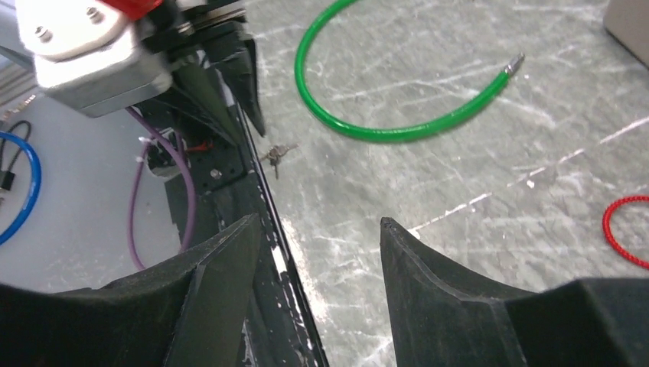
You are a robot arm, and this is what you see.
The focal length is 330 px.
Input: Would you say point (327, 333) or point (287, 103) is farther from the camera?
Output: point (287, 103)
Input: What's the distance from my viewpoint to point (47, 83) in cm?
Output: 11.9
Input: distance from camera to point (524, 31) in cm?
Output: 38.8
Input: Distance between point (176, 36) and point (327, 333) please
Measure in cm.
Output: 29.1
